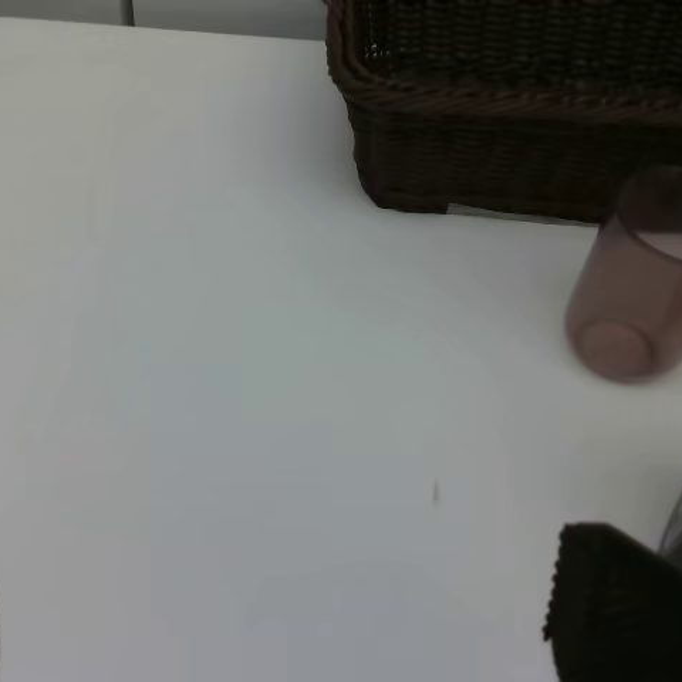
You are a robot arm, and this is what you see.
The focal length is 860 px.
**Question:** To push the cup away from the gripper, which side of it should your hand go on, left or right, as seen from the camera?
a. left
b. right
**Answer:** a. left

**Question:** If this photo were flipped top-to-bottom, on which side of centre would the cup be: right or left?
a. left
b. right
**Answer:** b. right

